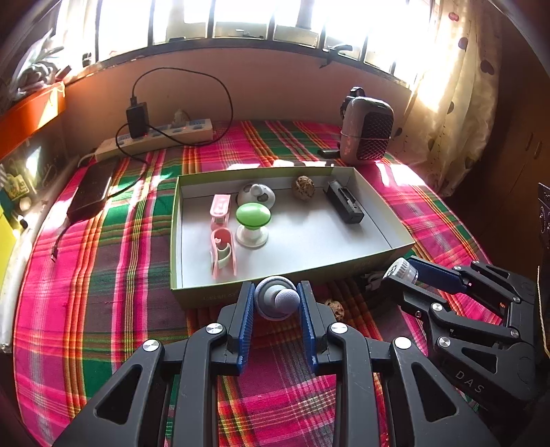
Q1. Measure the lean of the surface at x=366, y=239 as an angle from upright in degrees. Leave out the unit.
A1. 89

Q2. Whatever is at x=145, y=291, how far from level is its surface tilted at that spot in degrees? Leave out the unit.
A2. 0

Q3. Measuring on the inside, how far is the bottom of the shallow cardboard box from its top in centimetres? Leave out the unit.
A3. 3.4

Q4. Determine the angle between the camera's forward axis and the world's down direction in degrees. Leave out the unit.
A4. 45

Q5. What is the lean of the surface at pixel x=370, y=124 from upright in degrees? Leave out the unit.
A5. 10

